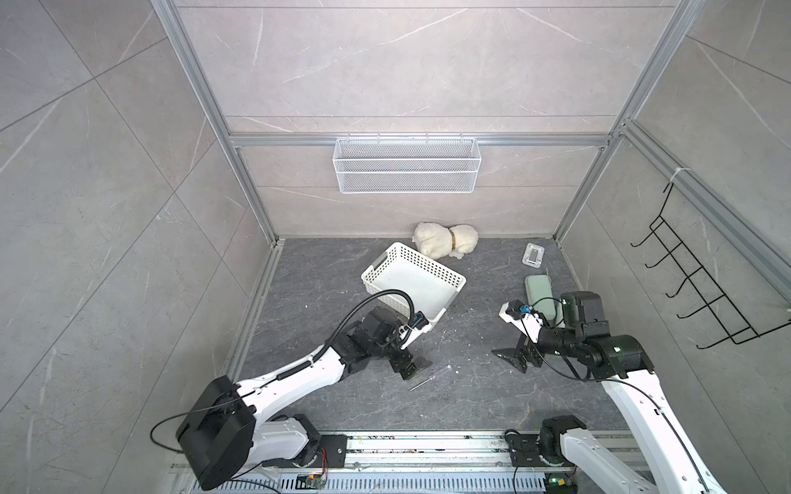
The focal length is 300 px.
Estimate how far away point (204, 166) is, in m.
0.857
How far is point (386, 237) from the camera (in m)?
1.243
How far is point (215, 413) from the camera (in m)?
0.466
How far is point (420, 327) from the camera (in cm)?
70.1
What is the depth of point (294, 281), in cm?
109.7
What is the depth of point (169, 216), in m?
0.724
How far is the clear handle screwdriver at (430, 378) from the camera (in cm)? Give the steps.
Physical span ≈ 13.7 cm
Edges: (410, 391), (451, 366)
Span in pixels = sqrt((451 - 410)^2 + (391 - 366)^2) = 48 px
Depth = focal length * physical span / span in pixels = 300 * 13.7 / 48 = 85.6 cm
